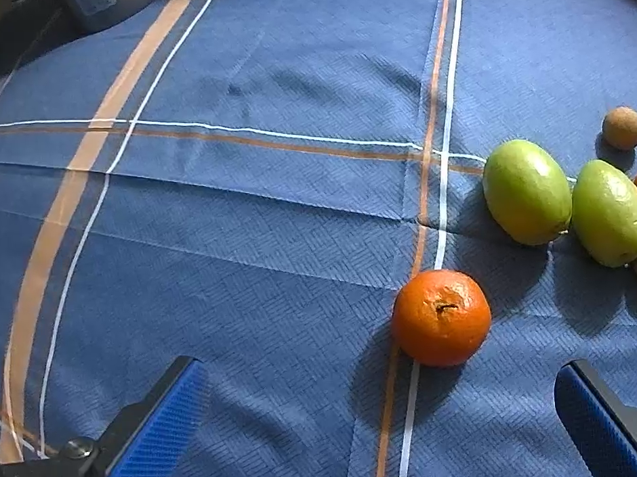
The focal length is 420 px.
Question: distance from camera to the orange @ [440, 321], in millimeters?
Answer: 151mm

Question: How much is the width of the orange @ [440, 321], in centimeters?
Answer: 4cm

